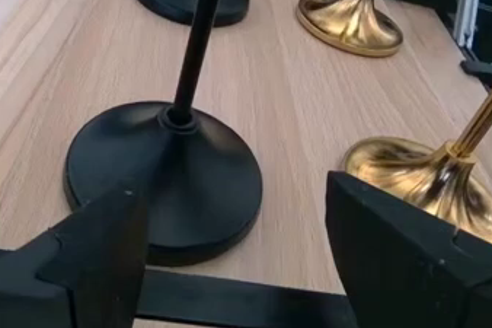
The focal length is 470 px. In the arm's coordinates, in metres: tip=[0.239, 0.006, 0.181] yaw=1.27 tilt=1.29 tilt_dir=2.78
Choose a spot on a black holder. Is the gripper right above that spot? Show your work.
Black holder: at (159, 143)
Where the gripper would land: below the image
Gap right in the image ≈ -0.018 m
Gap up in the image ≈ 0.048 m
Image right, in the arm's axes = (cos(yaw), sin(yaw)) = (cos(1.27), sin(1.27)) = (0.296, 0.955)
Image up, in the arm's axes = (-sin(yaw), cos(yaw)) = (-0.955, 0.296)
Move = gap right × image right + gap up × image up = -0.018 × (0.296, 0.955) + 0.048 × (-0.955, 0.296) = (-0.051, -0.003) m
New position = tip + move = (0.239, 0.006) + (-0.051, -0.003) = (0.188, 0.003) m
Distance to move = √((-0.051)² + (-0.003)²) = 0.051 m
Lined up (within 0.02 m)? 0.051 ≥ 0.02, so no
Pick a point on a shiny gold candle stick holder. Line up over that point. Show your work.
Shiny gold candle stick holder: at (341, 19)
Where the gripper would land: below the image
Gap right in the image ≈ 0.079 m
Gap up in the image ≈ 0.178 m
Image right, in the arm's axes = (cos(yaw), sin(yaw)) = (cos(1.27), sin(1.27)) = (0.296, 0.955)
Image up, in the arm's axes = (-sin(yaw), cos(yaw)) = (-0.955, 0.296)
Move = gap right × image right + gap up × image up = 0.079 × (0.296, 0.955) + 0.178 × (-0.955, 0.296) = (-0.147, 0.128) m
New position = tip + move = (0.239, 0.006) + (-0.147, 0.128) = (0.092, 0.134) m
Distance to move = √((-0.147)² + 0.128²) = 0.195 m
Already lined up (within 0.02 m)? 0.195 ≥ 0.02, so no
